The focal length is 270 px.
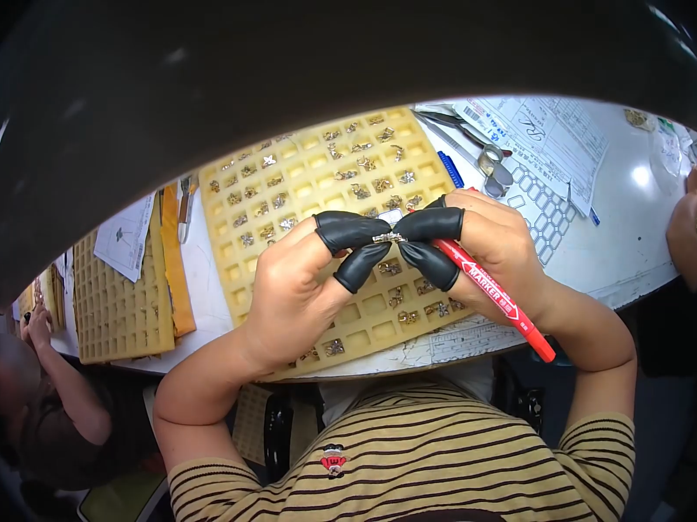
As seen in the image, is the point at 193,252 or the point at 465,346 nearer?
the point at 465,346

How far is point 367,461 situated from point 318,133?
1.060 feet

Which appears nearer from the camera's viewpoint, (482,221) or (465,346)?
(482,221)

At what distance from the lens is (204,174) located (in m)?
0.28

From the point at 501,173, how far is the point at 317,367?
26.3 cm

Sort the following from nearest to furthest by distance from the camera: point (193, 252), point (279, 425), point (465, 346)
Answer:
point (465, 346) → point (193, 252) → point (279, 425)

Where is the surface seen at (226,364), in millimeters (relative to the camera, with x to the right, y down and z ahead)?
(-97, 82, 184)

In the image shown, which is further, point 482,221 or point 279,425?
point 279,425

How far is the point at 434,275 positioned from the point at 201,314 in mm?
260

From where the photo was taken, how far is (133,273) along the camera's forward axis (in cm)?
24.5

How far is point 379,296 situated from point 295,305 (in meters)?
0.11

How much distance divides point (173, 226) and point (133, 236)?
0.190 feet

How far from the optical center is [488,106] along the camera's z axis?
9.49 inches

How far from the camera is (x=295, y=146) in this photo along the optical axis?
26.9 centimetres

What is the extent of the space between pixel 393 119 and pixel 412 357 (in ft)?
0.83

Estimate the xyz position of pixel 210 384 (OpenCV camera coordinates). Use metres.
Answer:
(-0.120, 0.108, 0.193)

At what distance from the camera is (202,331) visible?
0.27 metres

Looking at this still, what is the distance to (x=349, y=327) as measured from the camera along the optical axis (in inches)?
9.53

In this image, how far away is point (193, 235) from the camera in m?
0.29

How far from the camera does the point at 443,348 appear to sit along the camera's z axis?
240mm

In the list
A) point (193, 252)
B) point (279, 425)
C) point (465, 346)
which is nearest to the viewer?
point (465, 346)

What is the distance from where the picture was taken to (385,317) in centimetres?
23.7

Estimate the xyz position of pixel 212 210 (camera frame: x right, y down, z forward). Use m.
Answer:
(-0.156, -0.058, 0.274)
